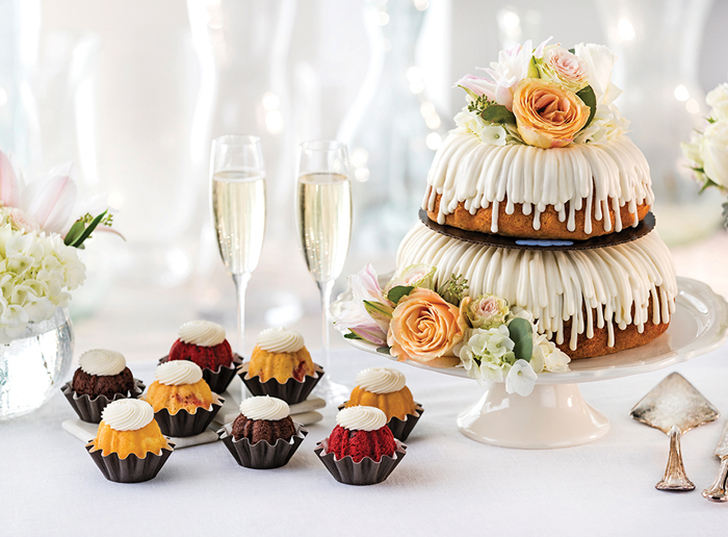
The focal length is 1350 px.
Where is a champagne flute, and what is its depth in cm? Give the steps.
Location: (325, 227)
Opposite edges: (322, 142), (329, 400)
Size in pixels = √((329 - 322)² + (400 - 142)²) = 258 px
Physical size ≈ 23.7 cm
Depth = focal length · physical size / size in pixels = 1350 · 23.7 / 258 = 124.0 cm
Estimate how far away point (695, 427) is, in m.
1.163
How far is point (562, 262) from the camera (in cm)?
110.8
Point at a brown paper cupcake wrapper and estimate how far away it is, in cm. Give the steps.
Location: (361, 467)
Opposite edges: (323, 464), (395, 466)
Size in pixels = √((395 - 323)² + (466 - 464)²) = 72 px
Physical size ≈ 5.6 cm
Depth = focal length · physical size / size in pixels = 1350 · 5.6 / 72 = 105.0 cm
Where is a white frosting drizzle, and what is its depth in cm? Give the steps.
Location: (560, 279)
Opposite edges: (397, 256), (674, 296)
Size in pixels = √((674 - 397)² + (296 - 256)²) = 280 px
Physical size ≈ 23.0 cm
Depth = focal length · physical size / size in pixels = 1350 · 23.0 / 280 = 110.9 cm
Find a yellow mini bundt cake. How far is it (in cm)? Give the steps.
Location: (129, 430)
Opposite edges: (99, 426), (165, 438)
Size in pixels = √((165 - 99)² + (438 - 426)²) = 67 px
Physical size ≈ 5.3 cm
Depth = focal length · physical size / size in pixels = 1350 · 5.3 / 67 = 106.8 cm
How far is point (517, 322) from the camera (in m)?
1.058
